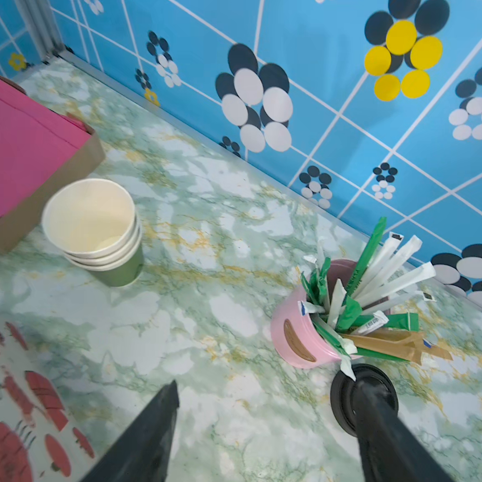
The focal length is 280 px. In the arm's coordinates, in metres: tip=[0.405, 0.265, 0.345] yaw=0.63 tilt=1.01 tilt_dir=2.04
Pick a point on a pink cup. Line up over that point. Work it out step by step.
Pink cup: at (303, 348)
Going straight down, the gripper lands at: (198, 410)
Gap right in the image ~ 0.109 m
Gap up in the image ~ 0.061 m
Image right, in the arm's axes = (cos(yaw), sin(yaw)) = (cos(0.63), sin(0.63)) = (0.808, 0.589)
Image up, in the arm's axes = (-sin(yaw), cos(yaw)) = (-0.589, 0.808)
Move = gap right * image right + gap up * image up = 0.109 * (0.808, 0.589) + 0.061 * (-0.589, 0.808) = (0.052, 0.113) m
New position = tip + move = (0.405, 0.265) + (0.052, 0.113) = (0.457, 0.378) m
Distance to move = sqrt(0.052**2 + 0.113**2) = 0.124 m
Lined up before the move (within 0.02 m)? 0.124 >= 0.02, so no
